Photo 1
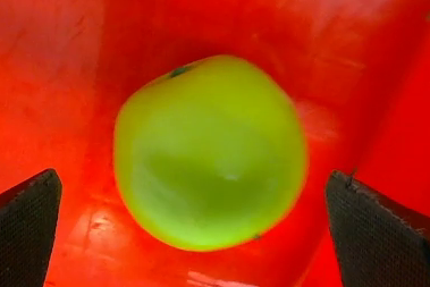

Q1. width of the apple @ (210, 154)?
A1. 0.079 metres

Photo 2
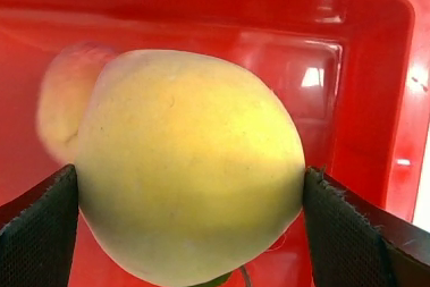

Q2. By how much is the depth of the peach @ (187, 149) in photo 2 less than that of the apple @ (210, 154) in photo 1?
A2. 0.043 metres

